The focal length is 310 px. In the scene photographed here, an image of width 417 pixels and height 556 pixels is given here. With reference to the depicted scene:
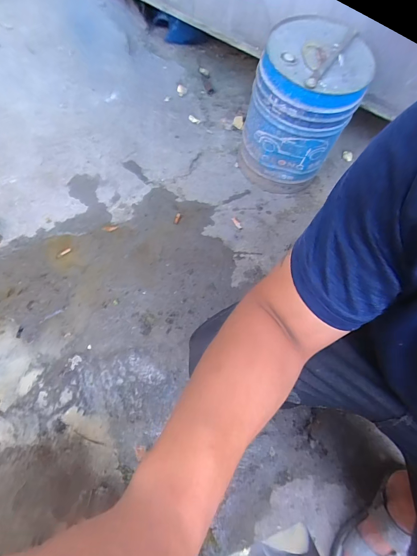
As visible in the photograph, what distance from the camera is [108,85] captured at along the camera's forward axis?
0.991m

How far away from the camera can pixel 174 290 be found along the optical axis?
0.819 m

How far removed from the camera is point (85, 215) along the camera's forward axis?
0.898 metres

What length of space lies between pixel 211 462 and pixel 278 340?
0.125 meters

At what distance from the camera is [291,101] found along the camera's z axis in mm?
700

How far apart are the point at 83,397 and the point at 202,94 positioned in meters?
1.064

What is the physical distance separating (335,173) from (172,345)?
2.515 ft

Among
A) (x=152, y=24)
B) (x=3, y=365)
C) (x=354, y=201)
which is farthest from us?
(x=152, y=24)

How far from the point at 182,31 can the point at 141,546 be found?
1.414 meters

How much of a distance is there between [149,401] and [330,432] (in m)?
0.428

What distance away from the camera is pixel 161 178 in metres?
0.965

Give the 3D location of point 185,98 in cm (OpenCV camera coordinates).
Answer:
(-8.1, -63.5, 108.7)

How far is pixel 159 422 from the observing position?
2.294ft

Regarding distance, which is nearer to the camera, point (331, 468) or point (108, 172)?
point (331, 468)

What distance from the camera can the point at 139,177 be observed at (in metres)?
0.960

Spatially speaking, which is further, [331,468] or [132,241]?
[132,241]

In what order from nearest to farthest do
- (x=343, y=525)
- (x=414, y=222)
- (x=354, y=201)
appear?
(x=414, y=222) → (x=354, y=201) → (x=343, y=525)

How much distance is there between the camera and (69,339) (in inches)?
30.02

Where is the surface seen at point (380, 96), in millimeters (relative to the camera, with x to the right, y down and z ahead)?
(457, -483, 816)

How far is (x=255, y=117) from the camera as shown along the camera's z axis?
0.799 m

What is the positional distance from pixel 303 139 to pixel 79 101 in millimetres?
696

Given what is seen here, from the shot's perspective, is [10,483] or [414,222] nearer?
[414,222]

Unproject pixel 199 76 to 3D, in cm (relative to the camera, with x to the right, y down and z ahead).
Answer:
(-3.4, -75.6, 115.1)
